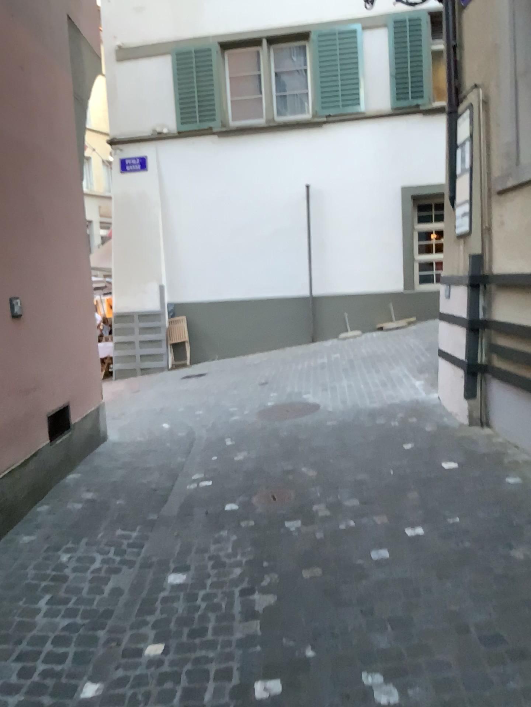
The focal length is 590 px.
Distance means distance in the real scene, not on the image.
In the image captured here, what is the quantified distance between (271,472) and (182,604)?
1793 millimetres

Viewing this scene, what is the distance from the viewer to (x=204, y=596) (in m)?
2.82

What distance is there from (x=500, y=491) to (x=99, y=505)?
2574 millimetres

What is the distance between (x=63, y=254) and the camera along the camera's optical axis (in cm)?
483

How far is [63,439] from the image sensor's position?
4496 mm

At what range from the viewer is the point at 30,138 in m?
4.11

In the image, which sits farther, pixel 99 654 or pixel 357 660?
pixel 99 654

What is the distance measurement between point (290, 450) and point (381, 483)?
3.57 feet

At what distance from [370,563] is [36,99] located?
12.7 feet

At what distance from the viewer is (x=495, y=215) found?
14.9 feet

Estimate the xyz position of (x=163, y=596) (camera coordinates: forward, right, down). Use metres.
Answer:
(2.85, -0.48, 1.20)

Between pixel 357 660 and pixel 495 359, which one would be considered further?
pixel 495 359

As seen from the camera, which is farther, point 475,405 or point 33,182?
point 475,405

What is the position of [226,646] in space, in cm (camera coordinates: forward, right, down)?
(243, -15, 123)

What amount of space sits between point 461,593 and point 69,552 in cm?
207

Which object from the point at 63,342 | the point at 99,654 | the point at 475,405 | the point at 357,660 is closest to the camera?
the point at 357,660

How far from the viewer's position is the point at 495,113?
14.3 ft

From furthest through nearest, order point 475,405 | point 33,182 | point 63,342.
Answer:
1. point 475,405
2. point 63,342
3. point 33,182

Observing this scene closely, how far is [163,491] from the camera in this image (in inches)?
167

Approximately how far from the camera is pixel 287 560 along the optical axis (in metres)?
3.11

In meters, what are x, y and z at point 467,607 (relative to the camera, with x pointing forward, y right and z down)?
(2.52, 0.86, 1.11)

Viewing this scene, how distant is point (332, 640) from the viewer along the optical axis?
7.84ft

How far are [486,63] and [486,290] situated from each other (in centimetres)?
168
